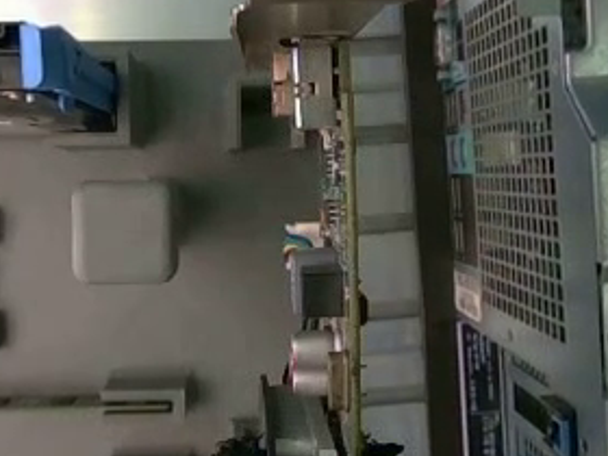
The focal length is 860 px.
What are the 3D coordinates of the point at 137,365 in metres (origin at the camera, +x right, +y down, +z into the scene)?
(-0.074, 0.062, 0.379)

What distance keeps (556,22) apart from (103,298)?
22.8cm

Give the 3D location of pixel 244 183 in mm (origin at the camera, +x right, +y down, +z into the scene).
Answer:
(-27, -20, 379)

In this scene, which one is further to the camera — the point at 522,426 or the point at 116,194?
the point at 522,426

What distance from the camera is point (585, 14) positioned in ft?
0.773

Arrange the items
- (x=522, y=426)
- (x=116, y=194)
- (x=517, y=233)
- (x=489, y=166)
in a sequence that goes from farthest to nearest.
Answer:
(x=522, y=426) → (x=489, y=166) → (x=517, y=233) → (x=116, y=194)

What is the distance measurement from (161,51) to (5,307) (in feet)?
0.435

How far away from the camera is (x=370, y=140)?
1.263 ft

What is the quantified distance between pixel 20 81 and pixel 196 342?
185 millimetres

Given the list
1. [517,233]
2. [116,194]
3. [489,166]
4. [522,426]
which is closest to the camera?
[116,194]

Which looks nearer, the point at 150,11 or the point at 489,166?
the point at 489,166

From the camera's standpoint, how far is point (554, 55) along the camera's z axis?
0.240 meters

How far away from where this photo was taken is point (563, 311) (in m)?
0.251

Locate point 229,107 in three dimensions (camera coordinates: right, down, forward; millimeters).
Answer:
(-30, -48, 340)

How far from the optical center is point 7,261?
0.371 meters

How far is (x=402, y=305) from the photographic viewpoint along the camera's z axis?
390mm

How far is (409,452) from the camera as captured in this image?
15.52 inches

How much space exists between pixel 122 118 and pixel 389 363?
0.163 meters

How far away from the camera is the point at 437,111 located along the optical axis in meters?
0.370

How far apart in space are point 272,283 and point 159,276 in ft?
0.479

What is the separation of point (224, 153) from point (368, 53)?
0.256 feet

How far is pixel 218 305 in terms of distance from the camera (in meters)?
0.381

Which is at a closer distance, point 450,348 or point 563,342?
point 563,342
